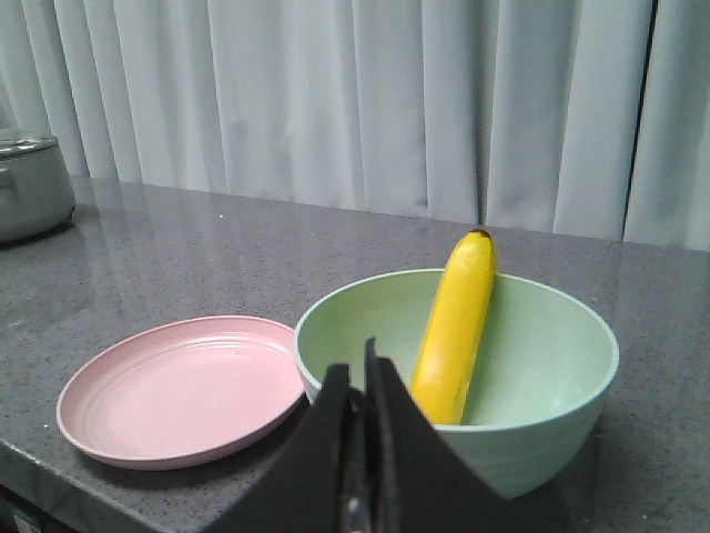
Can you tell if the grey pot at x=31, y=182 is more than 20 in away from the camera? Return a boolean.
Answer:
true
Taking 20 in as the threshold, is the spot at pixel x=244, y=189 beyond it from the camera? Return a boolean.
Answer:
true
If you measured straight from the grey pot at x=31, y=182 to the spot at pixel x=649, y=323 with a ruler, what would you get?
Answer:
about 34.8 in
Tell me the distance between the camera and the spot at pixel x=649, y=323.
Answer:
about 21.5 in
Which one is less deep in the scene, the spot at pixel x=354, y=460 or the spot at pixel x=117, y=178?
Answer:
the spot at pixel x=354, y=460
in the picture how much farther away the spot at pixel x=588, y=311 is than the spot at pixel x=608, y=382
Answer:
about 3.0 in
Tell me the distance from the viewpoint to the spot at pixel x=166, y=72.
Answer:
about 43.2 in
